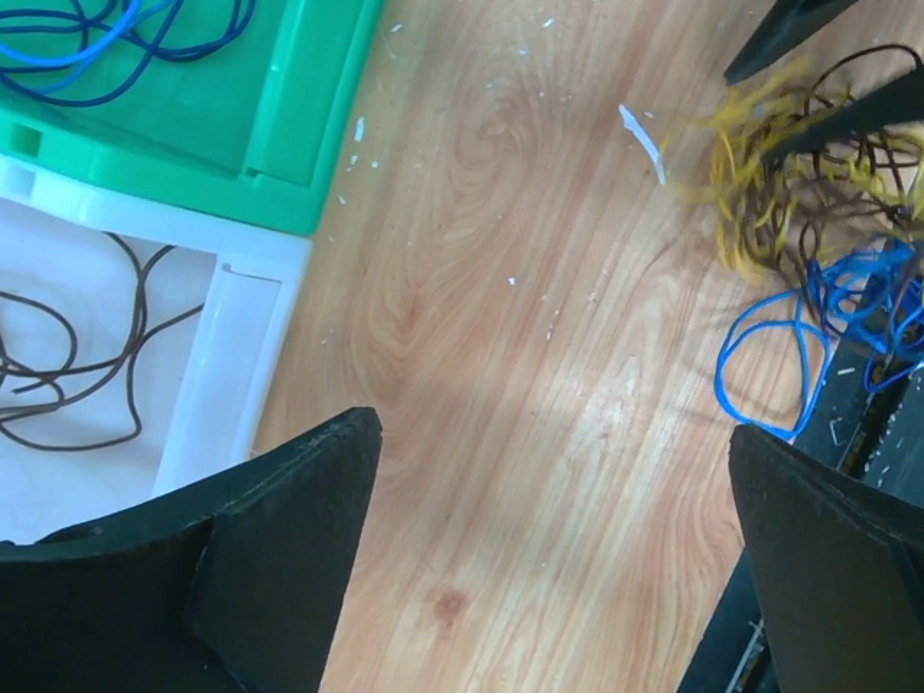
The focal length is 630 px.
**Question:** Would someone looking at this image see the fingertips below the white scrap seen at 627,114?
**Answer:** Yes.

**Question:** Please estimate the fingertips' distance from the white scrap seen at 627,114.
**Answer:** Distance is 144 mm.

